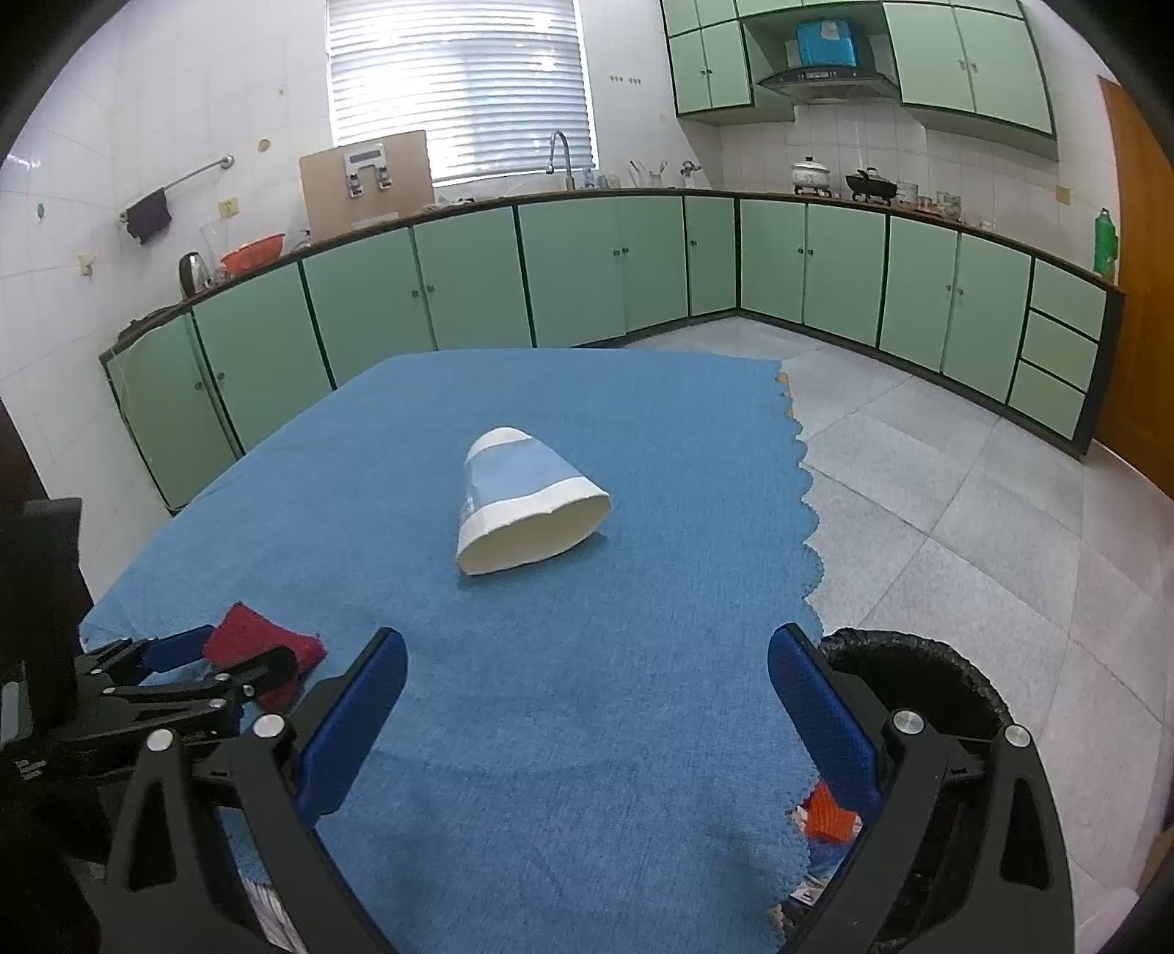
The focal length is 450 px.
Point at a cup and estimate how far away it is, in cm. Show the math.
Location: (524, 500)
Opposite edges: (465, 499), (609, 512)
Size in pixels = √((609 − 465)² + (512 − 499)²) = 145 px
True size ≈ 7.7 cm
Distance from the camera = focal length × true size / size in pixels = 450 × 7.7 / 145 = 23.9 cm
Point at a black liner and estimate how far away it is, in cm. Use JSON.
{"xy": [924, 660], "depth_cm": 36.1}
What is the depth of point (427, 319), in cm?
157.8
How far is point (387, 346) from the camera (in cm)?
153.9
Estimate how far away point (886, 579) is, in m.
0.81
